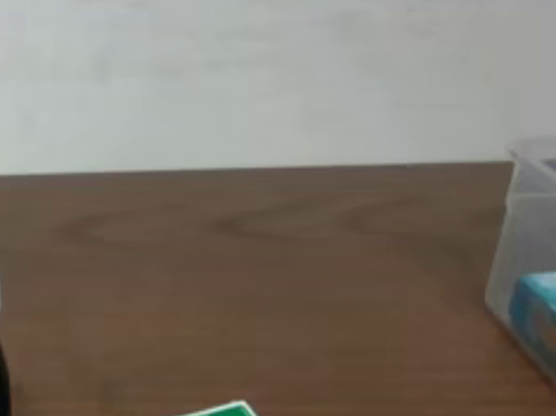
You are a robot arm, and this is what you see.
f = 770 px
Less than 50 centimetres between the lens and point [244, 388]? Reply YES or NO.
YES.
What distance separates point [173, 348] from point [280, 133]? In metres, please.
0.273
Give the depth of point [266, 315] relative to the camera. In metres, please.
0.453
